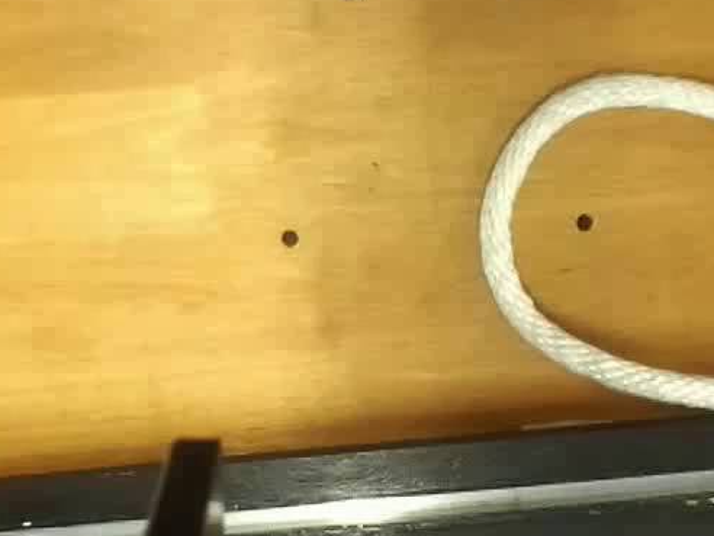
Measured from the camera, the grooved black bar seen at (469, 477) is 55 cm away.
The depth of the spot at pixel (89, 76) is 57 cm.
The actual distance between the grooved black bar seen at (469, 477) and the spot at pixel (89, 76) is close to 29 cm.
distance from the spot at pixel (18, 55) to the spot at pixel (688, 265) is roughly 38 cm
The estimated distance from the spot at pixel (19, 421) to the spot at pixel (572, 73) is 36 cm.
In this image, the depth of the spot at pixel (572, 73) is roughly 57 cm.
